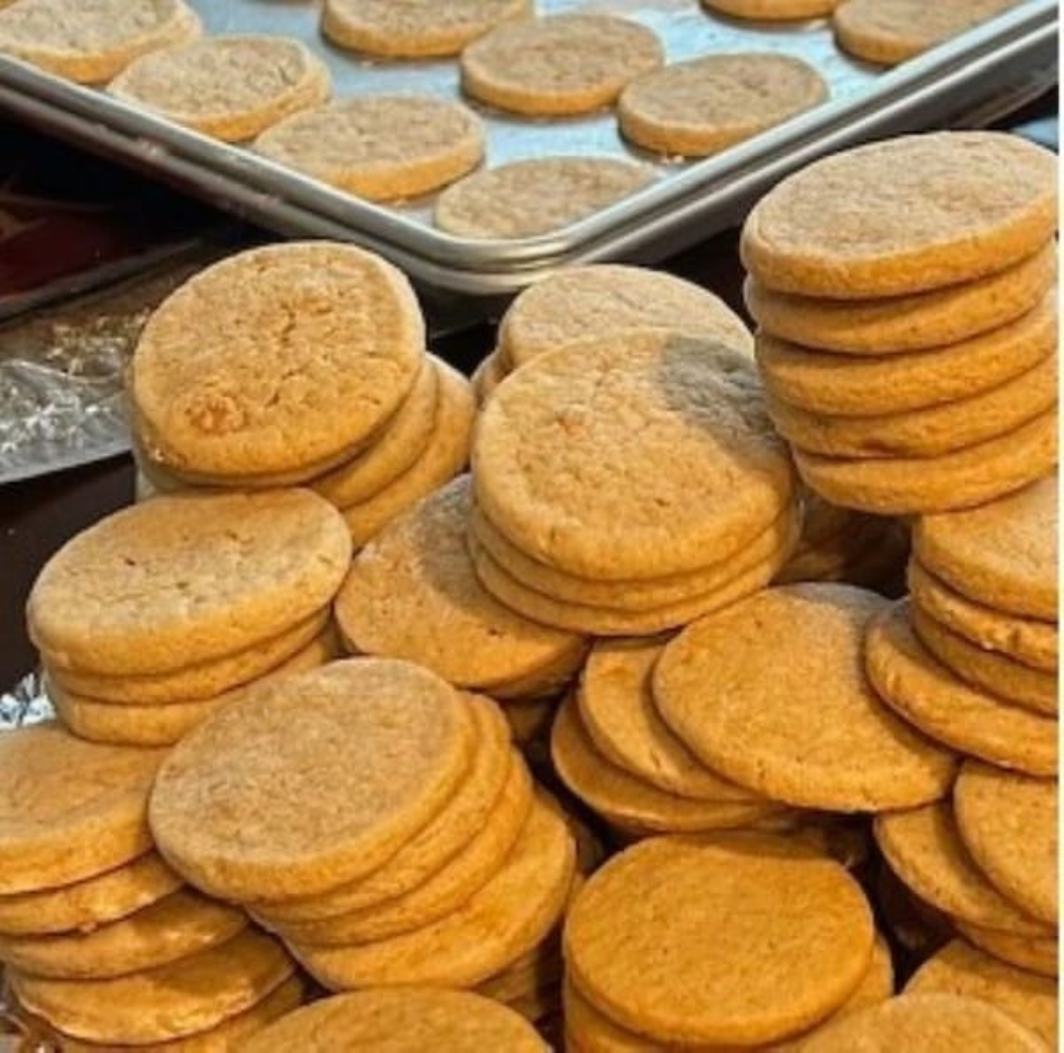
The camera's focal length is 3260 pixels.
[request] Can you estimate how long the cookie @ x=321, y=770 is? Tell me briefly.
[reply] 7.6 cm end to end.
[request] The pile of cookies @ x=912, y=318: how wide? Tell me briefly.
[reply] Somewhere near 8.3 cm.
[request] I need the width of the cookie stack leaning @ x=371, y=825. Answer in a sentence.
[reply] That'd be about 7.4 cm.
[request] The pile of cookies @ x=912, y=318 is how far from the camera? Tell me briefly.
[reply] Close to 70.4 cm.
[request] Tell me the width of the round cookie @ x=623, y=474 in the real world. Tell me briefly.
[reply] Just about 7.3 cm.
